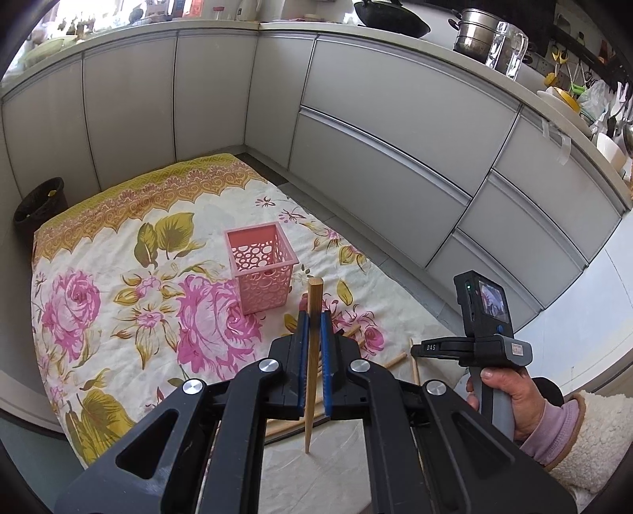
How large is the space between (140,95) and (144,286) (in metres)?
0.873

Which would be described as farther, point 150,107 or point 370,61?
point 150,107

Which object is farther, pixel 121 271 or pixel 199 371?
pixel 121 271

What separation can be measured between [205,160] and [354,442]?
2.288 ft

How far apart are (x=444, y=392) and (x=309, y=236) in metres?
0.418

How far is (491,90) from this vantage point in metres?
0.391

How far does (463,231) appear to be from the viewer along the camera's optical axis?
0.651 metres

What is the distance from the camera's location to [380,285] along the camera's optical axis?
16.49 inches

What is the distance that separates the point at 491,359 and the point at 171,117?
124.7 centimetres

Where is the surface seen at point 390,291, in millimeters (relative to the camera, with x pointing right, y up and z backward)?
(129, -57, -414)

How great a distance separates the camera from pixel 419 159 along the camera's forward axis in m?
0.653

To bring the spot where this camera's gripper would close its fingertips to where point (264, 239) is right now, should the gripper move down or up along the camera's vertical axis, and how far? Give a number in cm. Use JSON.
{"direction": "up", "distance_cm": 6.1}

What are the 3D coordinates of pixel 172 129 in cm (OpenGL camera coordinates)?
(-65.0, 58.6, -84.7)

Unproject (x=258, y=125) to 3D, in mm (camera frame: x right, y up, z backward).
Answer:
(-292, 668, -1074)

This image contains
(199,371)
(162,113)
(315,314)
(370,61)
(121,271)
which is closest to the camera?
(315,314)

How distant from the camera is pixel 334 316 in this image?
1.183ft

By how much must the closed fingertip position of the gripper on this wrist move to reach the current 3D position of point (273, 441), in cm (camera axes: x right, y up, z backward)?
(-5.0, -17.7, -9.1)

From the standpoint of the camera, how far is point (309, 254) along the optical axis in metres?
0.438

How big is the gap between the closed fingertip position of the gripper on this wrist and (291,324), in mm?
221

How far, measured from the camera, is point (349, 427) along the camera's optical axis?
0.251 meters

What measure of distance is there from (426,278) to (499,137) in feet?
1.895

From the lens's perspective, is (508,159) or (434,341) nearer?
(434,341)

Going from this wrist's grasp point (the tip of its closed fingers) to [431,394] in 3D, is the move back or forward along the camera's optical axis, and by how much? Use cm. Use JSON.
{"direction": "back", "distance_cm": 6.6}

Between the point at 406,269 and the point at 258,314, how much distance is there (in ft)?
2.392

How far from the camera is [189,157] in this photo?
1.029 m

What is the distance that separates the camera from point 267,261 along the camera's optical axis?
0.364 meters

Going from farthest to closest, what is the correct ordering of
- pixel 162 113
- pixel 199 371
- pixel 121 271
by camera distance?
pixel 162 113, pixel 121 271, pixel 199 371
